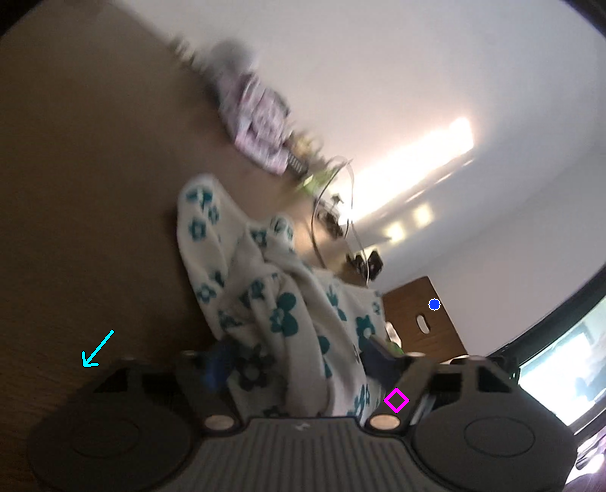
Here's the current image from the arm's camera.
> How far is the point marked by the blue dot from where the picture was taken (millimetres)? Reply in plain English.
1043 mm or so.
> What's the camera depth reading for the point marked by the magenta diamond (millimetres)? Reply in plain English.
71 mm or so.
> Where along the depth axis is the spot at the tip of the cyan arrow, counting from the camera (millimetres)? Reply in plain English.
I'd estimate 94 mm.
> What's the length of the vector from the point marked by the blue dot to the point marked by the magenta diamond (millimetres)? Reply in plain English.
About 1095 mm, straight-line.
